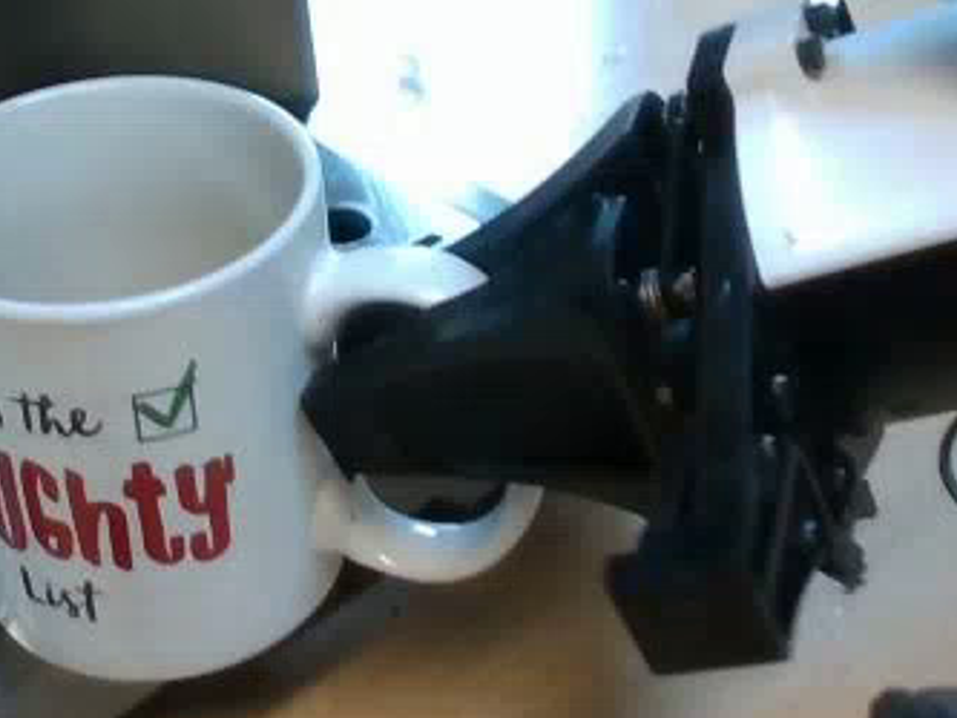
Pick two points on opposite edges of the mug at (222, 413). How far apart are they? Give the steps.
Actual size ~ 11.6 cm
Endpoints: (128, 80), (285, 635)
Apparent size = sqrt((285 - 128)**2 + (635 - 80)**2) = 577 px
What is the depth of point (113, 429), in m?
0.303
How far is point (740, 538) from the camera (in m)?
0.226
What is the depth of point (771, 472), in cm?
24.4
